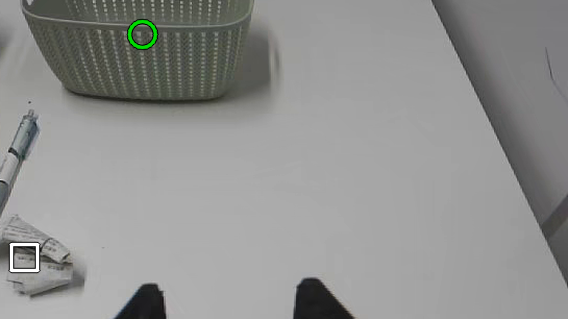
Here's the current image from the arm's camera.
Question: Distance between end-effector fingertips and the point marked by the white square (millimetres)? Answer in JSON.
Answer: {"value_mm": 293}

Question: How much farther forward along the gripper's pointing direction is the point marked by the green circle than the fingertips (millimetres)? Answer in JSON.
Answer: {"value_mm": 356}

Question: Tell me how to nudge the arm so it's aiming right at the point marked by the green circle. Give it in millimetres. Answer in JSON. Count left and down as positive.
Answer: {"left_mm": 68, "down_mm": -30}

